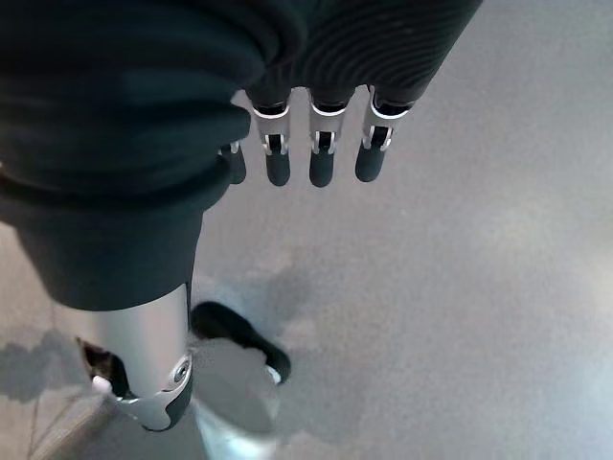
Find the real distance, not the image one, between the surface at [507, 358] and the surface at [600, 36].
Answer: 73.3cm
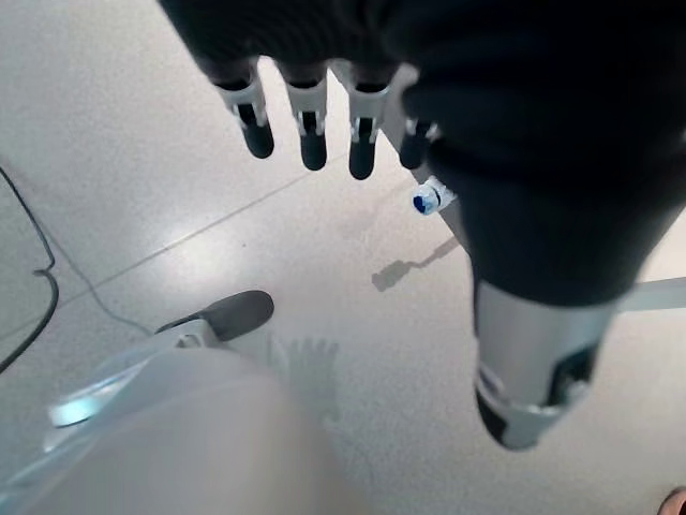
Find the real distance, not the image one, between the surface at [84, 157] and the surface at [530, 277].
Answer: 74.5cm
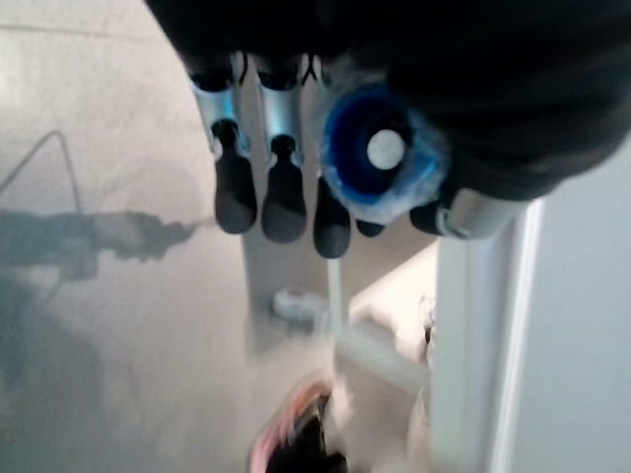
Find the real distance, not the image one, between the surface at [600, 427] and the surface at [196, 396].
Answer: 59.3cm
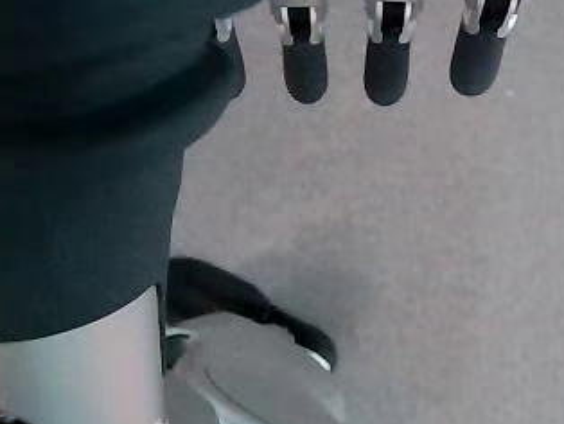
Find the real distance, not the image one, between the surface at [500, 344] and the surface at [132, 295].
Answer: 53.7cm
